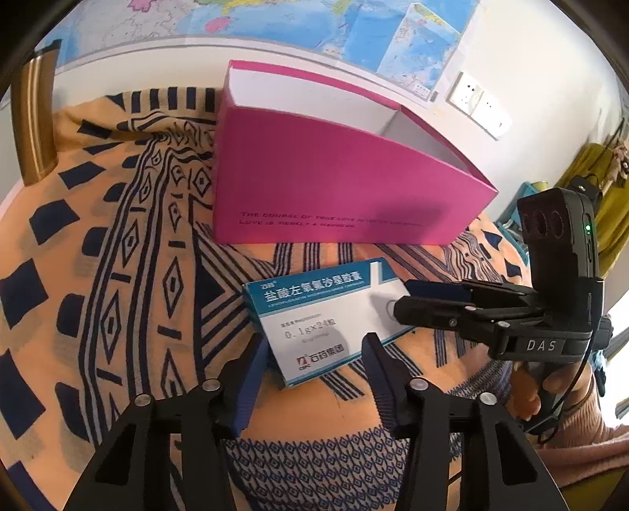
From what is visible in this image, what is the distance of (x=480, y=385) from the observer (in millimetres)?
165

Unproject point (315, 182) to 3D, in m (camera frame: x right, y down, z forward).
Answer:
(0.000, -0.061, 0.150)

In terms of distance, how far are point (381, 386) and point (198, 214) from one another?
0.599 ft

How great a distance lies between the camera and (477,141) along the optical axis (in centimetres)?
44.7

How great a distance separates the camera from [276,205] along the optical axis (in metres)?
0.158

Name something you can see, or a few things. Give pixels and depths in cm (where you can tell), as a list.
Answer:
- open pink cardboard box [334, 189]: 15.9 cm
- wall socket [480, 106]: 35.7 cm
- gold metal tumbler [35, 118]

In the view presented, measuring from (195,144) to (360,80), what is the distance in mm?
292

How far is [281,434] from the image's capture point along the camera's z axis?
10.9cm

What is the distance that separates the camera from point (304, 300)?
5.67 inches

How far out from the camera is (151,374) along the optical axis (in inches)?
4.03

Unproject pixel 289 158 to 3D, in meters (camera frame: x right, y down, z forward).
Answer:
(-0.015, -0.069, 0.128)

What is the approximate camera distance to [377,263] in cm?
18.4

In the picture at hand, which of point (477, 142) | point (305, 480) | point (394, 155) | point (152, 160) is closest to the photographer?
point (305, 480)

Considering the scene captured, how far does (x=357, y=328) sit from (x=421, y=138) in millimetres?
325

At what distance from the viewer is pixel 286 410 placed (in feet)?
0.388

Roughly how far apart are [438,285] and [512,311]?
0.075 metres

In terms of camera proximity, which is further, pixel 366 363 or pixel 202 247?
pixel 202 247

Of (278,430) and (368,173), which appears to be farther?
(368,173)
